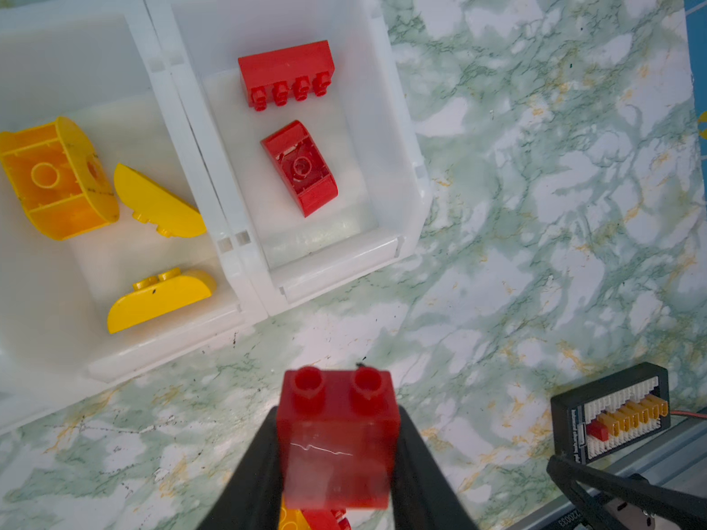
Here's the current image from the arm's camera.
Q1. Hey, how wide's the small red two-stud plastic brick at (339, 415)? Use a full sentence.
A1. The small red two-stud plastic brick at (339, 415) is approximately 3.1 cm in width.

